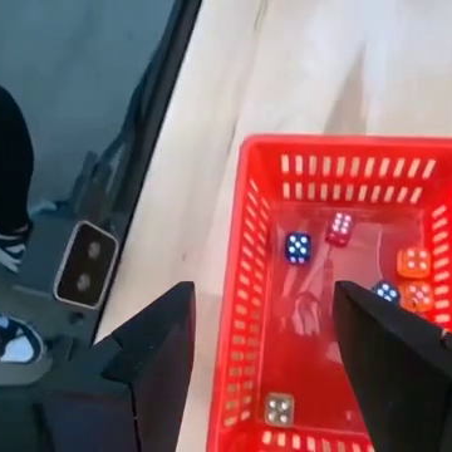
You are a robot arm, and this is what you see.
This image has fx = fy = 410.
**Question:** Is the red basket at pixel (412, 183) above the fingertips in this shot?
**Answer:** Yes.

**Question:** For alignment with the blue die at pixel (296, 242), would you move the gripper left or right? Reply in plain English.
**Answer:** To grasp the blue die at pixel (296, 242), the jaws have to slide right.

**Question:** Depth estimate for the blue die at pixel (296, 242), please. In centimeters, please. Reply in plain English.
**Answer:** Relative to the camera, the blue die at pixel (296, 242) sits at a depth of 22.5 centimeters.

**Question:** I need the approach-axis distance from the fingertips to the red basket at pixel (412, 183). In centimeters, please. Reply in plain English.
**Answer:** Projected onto the approach axis, the distance from the fingertips to the red basket comes to 11.2 centimeters.

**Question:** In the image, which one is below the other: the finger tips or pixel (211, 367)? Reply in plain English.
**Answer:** In the image, pixel (211, 367) is below the finger tips.

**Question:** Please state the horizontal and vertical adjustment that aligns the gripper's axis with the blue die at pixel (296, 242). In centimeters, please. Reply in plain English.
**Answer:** The alignment correction needed for the blue die at pixel (296, 242) in the gripper's frame is 2.5 centimeters to the right and 3.2 centimeters down.

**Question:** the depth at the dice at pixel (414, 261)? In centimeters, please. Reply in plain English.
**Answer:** Seen from the camera, the dice at pixel (414, 261) lies at a depth of 21.2 centimeters.

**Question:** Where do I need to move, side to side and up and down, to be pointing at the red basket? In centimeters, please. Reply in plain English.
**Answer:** The end effector points straight at the red basket after shifting 8.4 centimeters to the right and 0.1 centimeters up.

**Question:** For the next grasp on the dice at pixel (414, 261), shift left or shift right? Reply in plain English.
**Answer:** The dice at pixel (414, 261) is positioned to the gripper's right.

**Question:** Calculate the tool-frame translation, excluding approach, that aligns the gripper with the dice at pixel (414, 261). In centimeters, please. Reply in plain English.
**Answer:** To center the dice at pixel (414, 261) on the tool axis, the gripper moves 8.4 centimeters to the right and 3.6 centimeters down.

